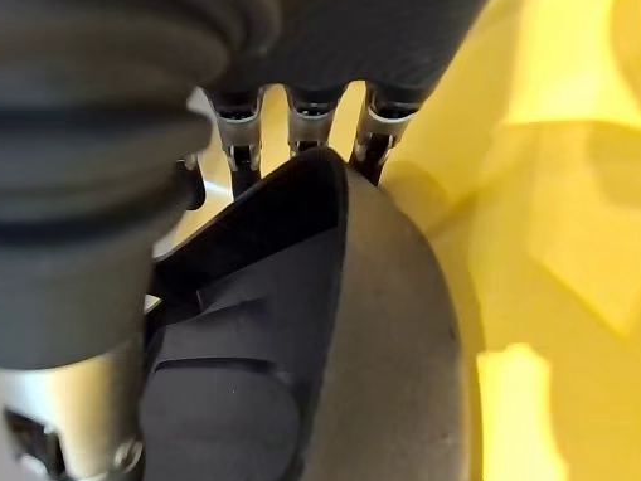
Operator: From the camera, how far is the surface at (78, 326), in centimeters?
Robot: 6.2 centimeters or so.
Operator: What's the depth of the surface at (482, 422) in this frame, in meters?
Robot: The camera is 0.132 meters from the surface at (482, 422).
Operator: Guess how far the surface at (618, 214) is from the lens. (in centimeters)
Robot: Somewhere near 13.0 centimeters.
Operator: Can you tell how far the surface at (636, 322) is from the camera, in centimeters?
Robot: It's about 11.8 centimeters away.
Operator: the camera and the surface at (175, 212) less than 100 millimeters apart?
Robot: Yes.
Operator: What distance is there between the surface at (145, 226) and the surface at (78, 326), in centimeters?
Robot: It's about 2.1 centimeters.
